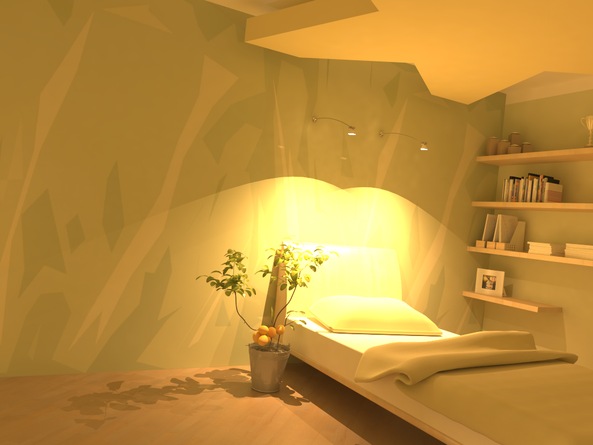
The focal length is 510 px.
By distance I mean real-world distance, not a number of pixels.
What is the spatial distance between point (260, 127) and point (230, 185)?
0.46 metres

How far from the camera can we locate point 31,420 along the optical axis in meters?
2.36

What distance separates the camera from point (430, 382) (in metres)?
2.21

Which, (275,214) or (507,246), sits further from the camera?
(507,246)

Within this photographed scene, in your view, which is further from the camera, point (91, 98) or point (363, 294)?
point (363, 294)

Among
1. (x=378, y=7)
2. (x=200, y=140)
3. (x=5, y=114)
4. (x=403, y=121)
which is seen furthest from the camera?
(x=403, y=121)

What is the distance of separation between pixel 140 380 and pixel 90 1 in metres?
2.25

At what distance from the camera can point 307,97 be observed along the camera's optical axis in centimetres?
372

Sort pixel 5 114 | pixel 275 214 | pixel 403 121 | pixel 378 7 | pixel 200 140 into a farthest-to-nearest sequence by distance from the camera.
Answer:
pixel 403 121
pixel 275 214
pixel 200 140
pixel 5 114
pixel 378 7

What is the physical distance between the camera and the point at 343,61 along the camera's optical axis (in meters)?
3.86

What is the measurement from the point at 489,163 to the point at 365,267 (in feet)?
5.48

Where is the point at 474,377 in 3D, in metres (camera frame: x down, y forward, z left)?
(0.69, 2.28, -0.79)

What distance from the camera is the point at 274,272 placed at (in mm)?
3662

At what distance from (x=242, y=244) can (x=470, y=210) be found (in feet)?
7.20

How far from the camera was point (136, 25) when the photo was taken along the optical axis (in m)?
3.13

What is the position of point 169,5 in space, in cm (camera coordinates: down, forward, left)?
(-136, 322, 79)

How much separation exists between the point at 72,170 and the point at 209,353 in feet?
4.80

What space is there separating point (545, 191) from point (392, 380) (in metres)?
2.35

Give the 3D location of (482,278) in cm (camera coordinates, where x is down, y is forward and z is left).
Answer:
(49, 448, -162)

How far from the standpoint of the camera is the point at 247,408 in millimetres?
2780

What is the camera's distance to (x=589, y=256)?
3.65 meters

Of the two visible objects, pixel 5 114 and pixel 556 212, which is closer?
pixel 5 114

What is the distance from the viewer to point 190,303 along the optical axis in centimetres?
338
